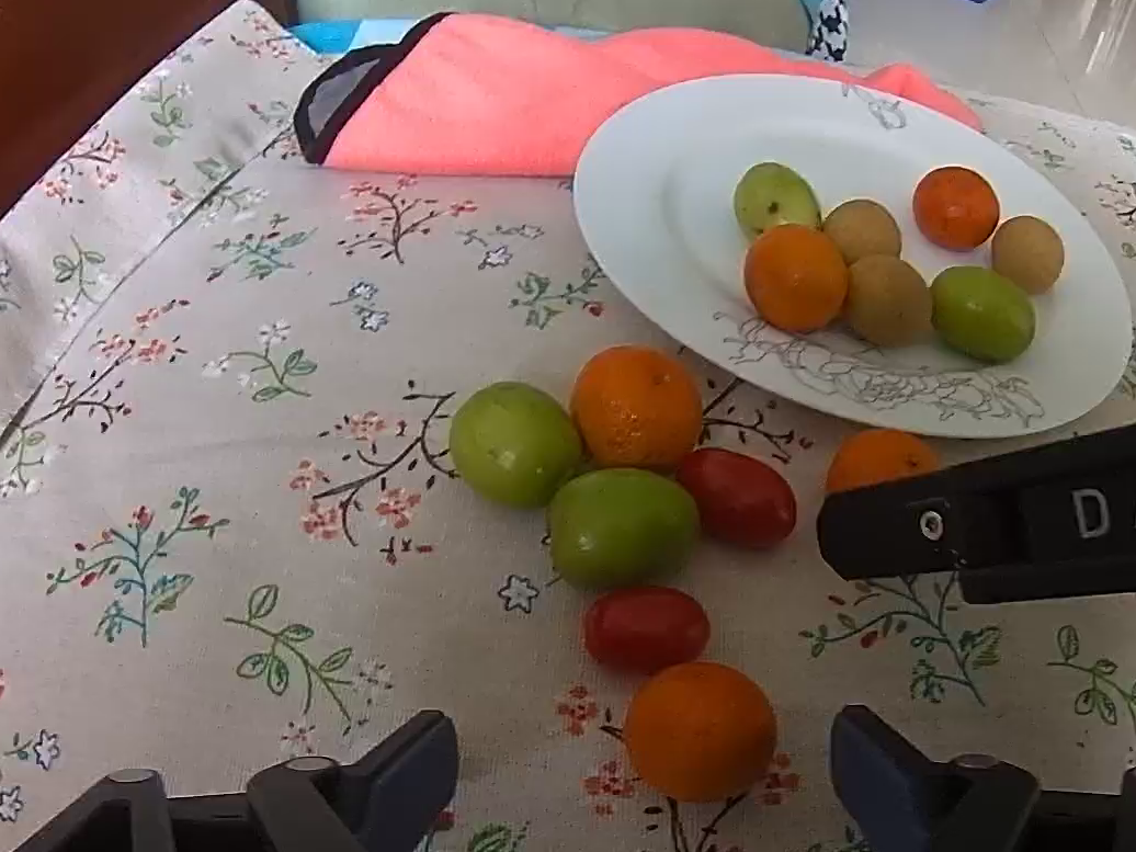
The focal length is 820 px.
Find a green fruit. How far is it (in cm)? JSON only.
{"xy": [622, 523], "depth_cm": 18.2}
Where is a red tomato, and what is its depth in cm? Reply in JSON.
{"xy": [743, 498], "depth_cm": 19.7}
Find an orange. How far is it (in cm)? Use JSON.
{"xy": [701, 730], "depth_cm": 15.8}
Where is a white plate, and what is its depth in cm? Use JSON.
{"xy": [658, 171], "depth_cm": 27.8}
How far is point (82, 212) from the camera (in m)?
0.25
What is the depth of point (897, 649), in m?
0.19
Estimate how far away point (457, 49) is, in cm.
29.3
